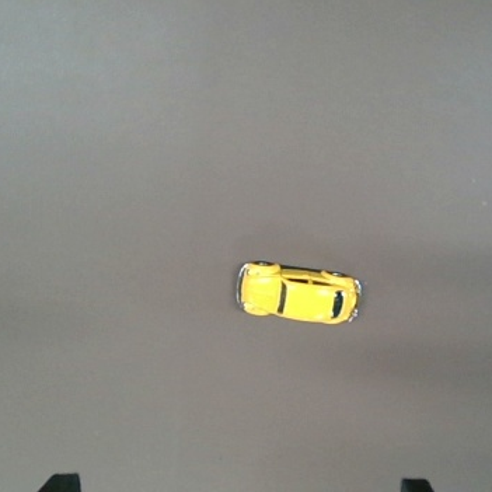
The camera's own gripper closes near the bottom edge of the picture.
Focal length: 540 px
Input: In which lateral direction, left or right, does the car sit relative to the gripper? Use a full sentence.
Output: The lateral correction needed for the car is to the right.
Input: The car — how far ahead of the fingertips along the approach axis, in cm? Use a full sentence.
Output: The car lies ahead of the gripper tips, along the gripper axis, by 31.4cm.
